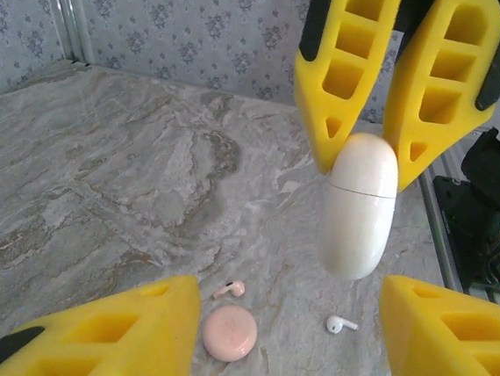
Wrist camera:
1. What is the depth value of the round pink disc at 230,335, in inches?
12.1
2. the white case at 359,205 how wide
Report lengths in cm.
2.0
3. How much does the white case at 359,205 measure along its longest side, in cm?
4.5
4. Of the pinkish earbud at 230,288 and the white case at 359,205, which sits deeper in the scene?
pinkish earbud
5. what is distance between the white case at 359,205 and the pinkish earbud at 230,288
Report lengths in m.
0.293
